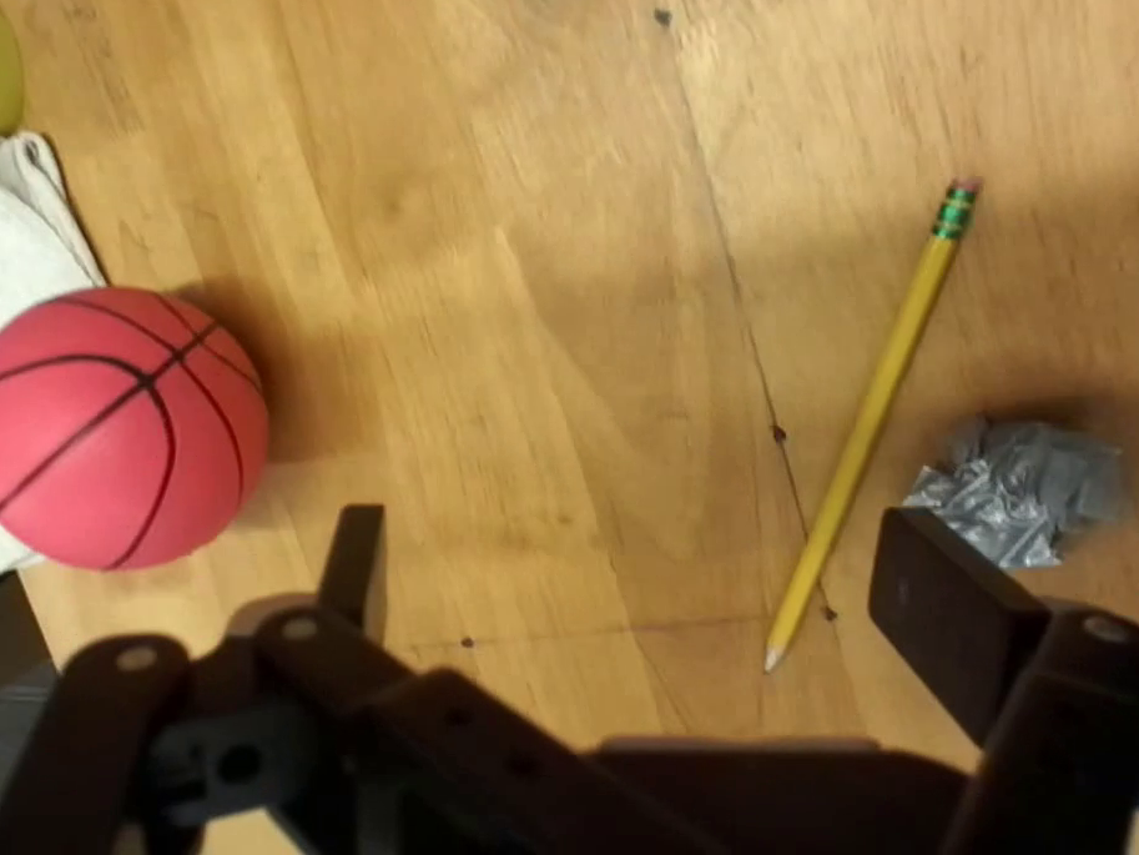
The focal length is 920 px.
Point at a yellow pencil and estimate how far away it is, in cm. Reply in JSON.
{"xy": [952, 220], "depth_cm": 26.7}
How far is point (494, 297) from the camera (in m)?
0.351
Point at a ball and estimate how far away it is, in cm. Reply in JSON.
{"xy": [115, 413], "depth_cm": 33.1}
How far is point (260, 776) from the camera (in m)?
0.115
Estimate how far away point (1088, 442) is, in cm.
25.8
